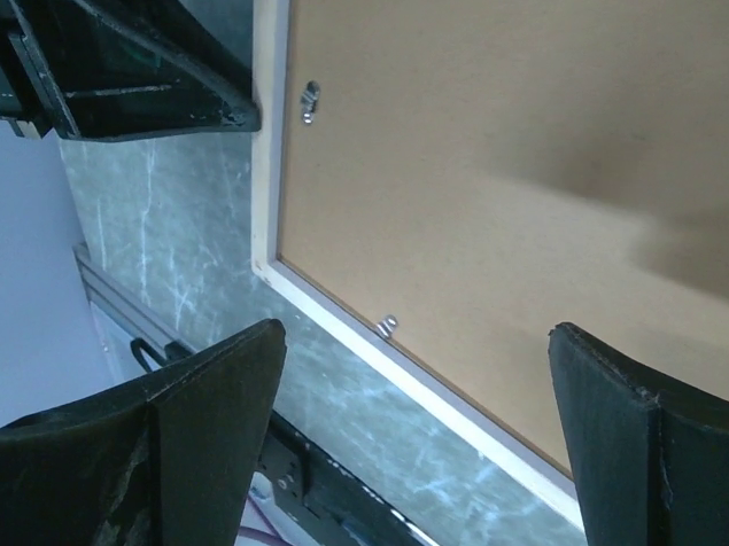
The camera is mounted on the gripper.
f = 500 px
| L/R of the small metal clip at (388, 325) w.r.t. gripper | Left. |
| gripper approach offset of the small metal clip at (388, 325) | 64 millimetres. |
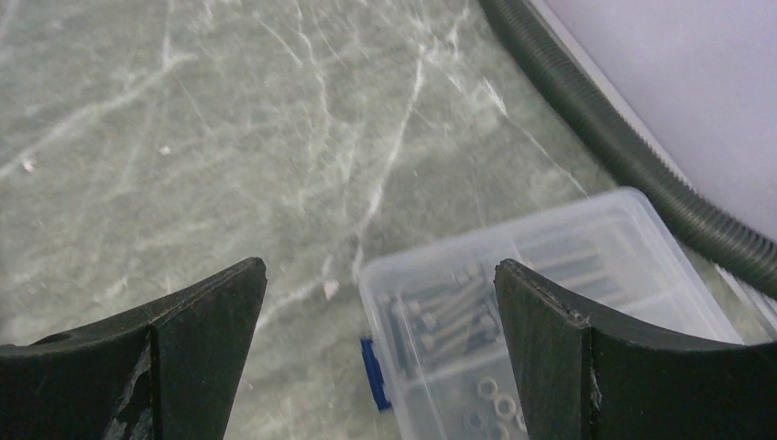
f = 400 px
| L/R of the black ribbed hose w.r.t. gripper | Right. |
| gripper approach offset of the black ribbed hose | 44 millimetres. |
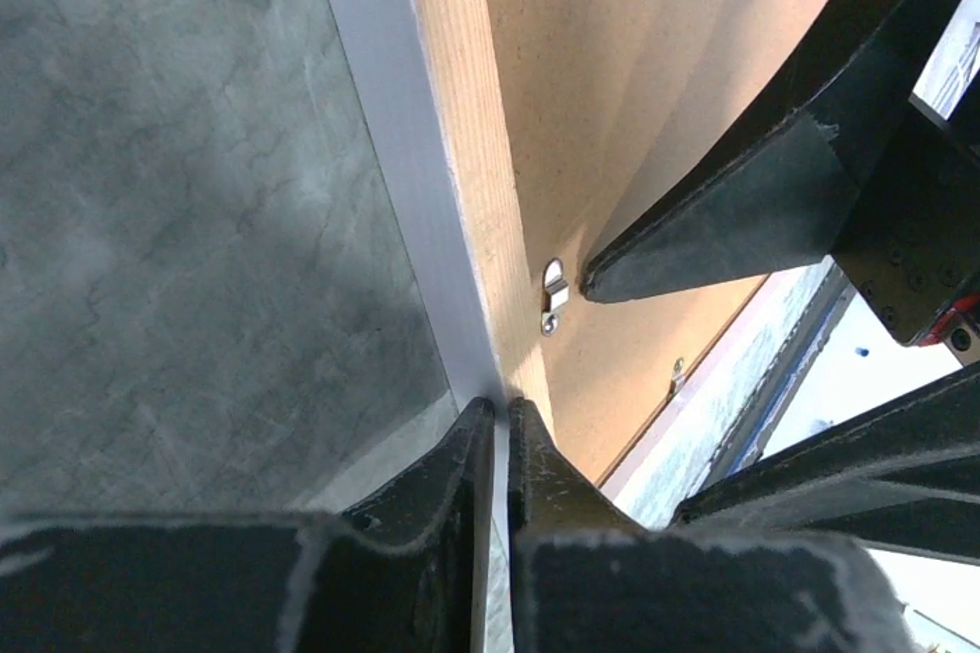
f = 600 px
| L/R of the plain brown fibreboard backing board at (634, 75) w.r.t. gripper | Right. |
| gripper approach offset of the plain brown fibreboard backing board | 71 millimetres. |
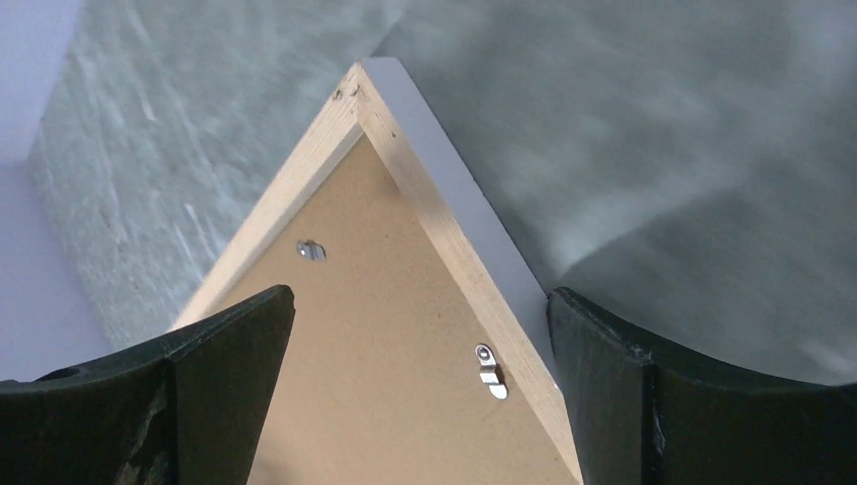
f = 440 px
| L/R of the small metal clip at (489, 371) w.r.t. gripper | Right. |
